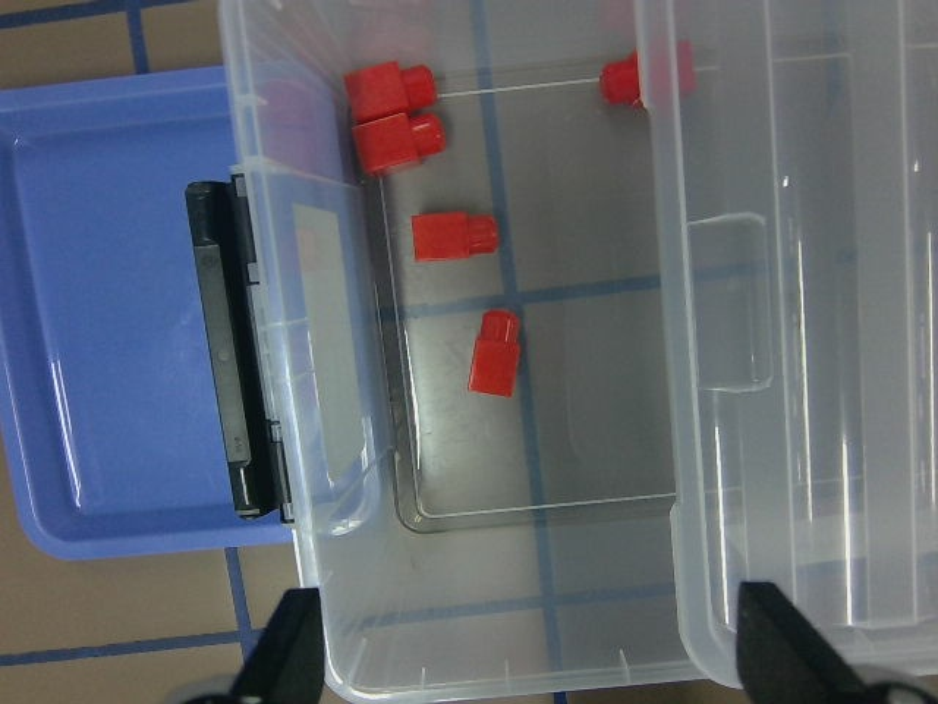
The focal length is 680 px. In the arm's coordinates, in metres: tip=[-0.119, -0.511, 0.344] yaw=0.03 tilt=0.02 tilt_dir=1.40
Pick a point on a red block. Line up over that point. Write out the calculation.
Red block: at (496, 355)
Where the gripper would land: (492, 397)
Gap right in the picture: about 0.003 m
Gap up in the picture: about 0.028 m
Picture right, in the arm's axes = (cos(yaw), sin(yaw)) = (cos(0.03), sin(0.03)) = (1.000, 0.030)
Picture up, in the arm's axes = (-sin(yaw), cos(yaw)) = (-0.030, 1.000)
Move = gap right * picture right + gap up * picture up = 0.003 * (1.000, 0.030) + 0.028 * (-0.030, 1.000) = (0.002, 0.028) m
New position = tip + move = (-0.119, -0.511) + (0.002, 0.028) = (-0.117, -0.483) m
Length of the move = sqrt(0.002^2 + 0.028^2) = 0.028 m
Lined up to begin with (within 0.02 m)? 0.028 >= 0.02, so no
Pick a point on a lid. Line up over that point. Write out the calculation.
Lid: at (109, 409)
Where the gripper would land: (492, 397)
Gap right in the picture: about -0.284 m
Gap up in the picture: about -0.009 m
Picture right, in the arm's axes = (cos(yaw), sin(yaw)) = (cos(0.03), sin(0.03)) = (1.000, 0.030)
Picture up, in the arm's axes = (-sin(yaw), cos(yaw)) = (-0.030, 1.000)
Move = gap right * picture right + gap up * picture up = -0.284 * (1.000, 0.030) + (-0.009) * (-0.030, 1.000) = (-0.284, -0.018) m
New position = tip + move = (-0.119, -0.511) + (-0.284, -0.018) = (-0.403, -0.529) m
Length of the move = sqrt((-0.284)^2 + (-0.018)^2) = 0.285 m
Lined up to begin with (within 0.02 m)? 0.285 >= 0.02, so no
